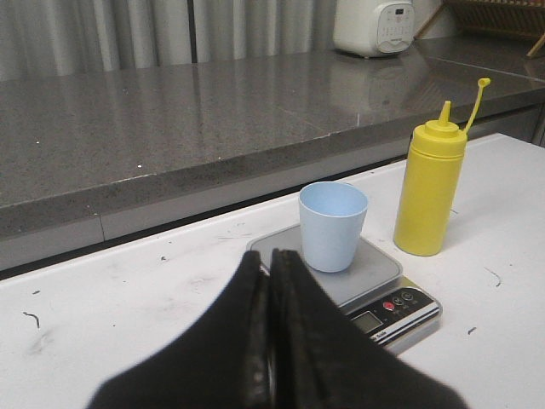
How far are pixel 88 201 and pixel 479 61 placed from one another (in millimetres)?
1172

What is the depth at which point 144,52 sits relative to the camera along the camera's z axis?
111.9 cm

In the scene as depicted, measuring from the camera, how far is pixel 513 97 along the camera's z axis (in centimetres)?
94.9

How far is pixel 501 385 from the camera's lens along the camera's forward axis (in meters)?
0.391

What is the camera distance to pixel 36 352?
0.419m

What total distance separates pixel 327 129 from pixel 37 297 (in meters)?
0.489

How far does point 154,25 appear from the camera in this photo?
3.699 ft

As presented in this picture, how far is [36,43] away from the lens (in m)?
1.009

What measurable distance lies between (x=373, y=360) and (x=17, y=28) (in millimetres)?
1167

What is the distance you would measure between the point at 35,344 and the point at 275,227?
330mm

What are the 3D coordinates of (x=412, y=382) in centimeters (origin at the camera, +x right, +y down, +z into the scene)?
(2.0, 2.8, 6.1)

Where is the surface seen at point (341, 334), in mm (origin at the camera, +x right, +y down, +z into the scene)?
(12, 27, 76)

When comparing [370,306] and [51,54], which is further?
[51,54]

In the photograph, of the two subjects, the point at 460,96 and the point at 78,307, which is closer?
the point at 78,307

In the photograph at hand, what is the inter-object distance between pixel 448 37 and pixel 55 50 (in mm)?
1423

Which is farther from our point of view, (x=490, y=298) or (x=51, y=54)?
(x=51, y=54)

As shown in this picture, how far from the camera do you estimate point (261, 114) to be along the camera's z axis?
788 mm

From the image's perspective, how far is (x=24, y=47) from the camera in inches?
39.56

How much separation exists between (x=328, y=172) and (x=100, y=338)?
458mm

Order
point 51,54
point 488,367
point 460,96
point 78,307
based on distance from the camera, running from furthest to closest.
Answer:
point 51,54 > point 460,96 > point 78,307 > point 488,367

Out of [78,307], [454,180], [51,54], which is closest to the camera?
[78,307]

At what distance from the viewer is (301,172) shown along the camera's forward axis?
2.337 feet

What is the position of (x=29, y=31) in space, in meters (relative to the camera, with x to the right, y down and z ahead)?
(-0.576, -0.363, 0.995)
